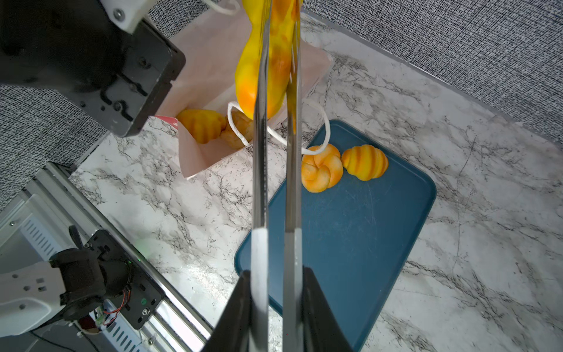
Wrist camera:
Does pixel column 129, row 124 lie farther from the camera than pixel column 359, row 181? no
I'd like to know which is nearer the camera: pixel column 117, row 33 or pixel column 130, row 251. pixel column 117, row 33
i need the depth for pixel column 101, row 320 36.8cm
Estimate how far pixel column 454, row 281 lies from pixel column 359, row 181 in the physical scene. 24.3cm
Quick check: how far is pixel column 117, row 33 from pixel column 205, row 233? 36.5cm
